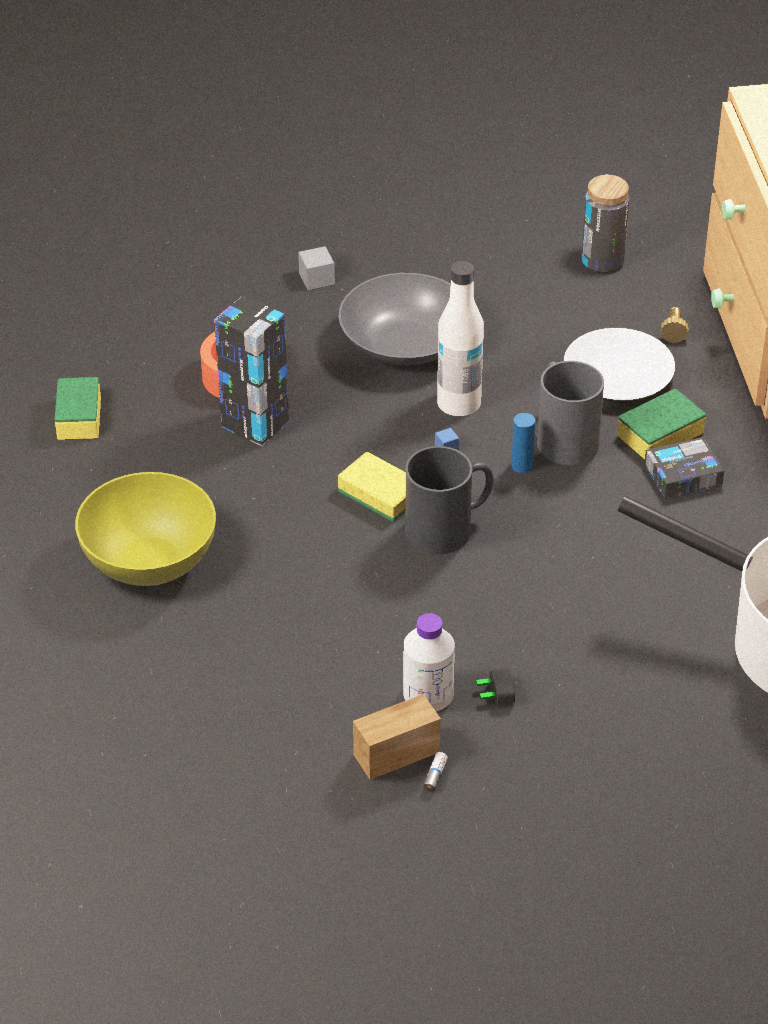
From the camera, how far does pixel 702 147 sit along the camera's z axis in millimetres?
3648

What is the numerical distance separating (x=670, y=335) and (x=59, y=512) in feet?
2.935

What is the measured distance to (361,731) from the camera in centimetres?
271.1

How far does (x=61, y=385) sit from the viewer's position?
3.188 meters

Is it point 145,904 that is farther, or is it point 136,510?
point 136,510

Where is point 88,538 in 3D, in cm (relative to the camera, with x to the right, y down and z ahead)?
(-37.5, 3.4, 297.7)

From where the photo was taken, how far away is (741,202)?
3159 mm

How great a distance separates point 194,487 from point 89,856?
0.549 m

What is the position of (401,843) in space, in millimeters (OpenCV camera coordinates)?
(20, 377, 2670)

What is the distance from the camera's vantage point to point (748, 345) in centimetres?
319.6

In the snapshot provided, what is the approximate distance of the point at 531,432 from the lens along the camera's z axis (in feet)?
10.065

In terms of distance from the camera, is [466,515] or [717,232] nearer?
[466,515]

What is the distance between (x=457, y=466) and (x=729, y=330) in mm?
527

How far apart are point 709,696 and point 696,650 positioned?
0.249ft

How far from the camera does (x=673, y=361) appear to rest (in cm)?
324.3

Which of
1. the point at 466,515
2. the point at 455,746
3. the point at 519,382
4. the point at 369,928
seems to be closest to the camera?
the point at 369,928

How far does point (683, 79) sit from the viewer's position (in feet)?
12.415

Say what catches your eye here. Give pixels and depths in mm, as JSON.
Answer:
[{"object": "sponge", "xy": [661, 422], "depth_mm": 3132}, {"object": "plate", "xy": [625, 361], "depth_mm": 3272}]
